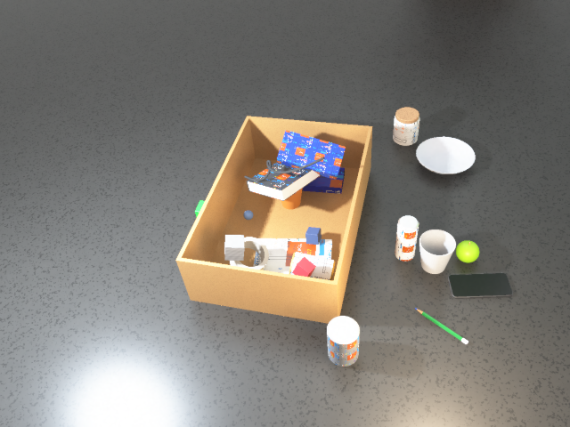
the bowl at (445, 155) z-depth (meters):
1.7
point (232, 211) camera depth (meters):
1.6
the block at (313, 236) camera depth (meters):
1.5
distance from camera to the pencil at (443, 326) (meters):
1.3
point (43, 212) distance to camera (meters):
1.7
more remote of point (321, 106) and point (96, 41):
point (96, 41)
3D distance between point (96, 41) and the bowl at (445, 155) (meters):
1.7
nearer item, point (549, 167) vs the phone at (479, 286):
phone at (479, 286)
